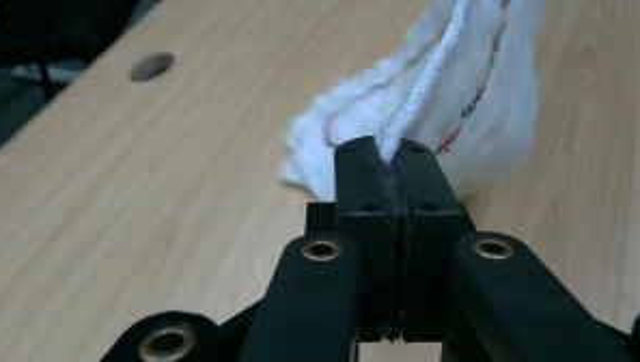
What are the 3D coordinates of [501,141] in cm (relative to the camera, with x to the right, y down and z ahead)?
(6.8, -1.5, 17.2)

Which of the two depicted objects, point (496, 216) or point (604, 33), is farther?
point (604, 33)

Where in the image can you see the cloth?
[451, 93]

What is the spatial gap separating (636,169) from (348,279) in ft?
0.892

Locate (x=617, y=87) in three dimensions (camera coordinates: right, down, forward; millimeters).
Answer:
(207, -65, 314)

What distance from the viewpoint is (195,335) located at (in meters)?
0.062

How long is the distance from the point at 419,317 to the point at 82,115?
45.8cm

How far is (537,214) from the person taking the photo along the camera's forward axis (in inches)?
10.45

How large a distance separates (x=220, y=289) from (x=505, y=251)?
0.240m

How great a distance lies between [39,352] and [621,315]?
1.082 feet

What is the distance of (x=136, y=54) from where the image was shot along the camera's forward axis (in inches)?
20.27

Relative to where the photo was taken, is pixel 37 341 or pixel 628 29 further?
pixel 628 29

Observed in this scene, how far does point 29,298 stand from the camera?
325mm

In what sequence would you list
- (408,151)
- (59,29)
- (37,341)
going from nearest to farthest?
(408,151)
(37,341)
(59,29)

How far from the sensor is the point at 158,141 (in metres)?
0.404

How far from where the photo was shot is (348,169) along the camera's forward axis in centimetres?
10.1

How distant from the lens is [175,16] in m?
0.554

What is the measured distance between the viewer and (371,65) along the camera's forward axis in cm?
39.8
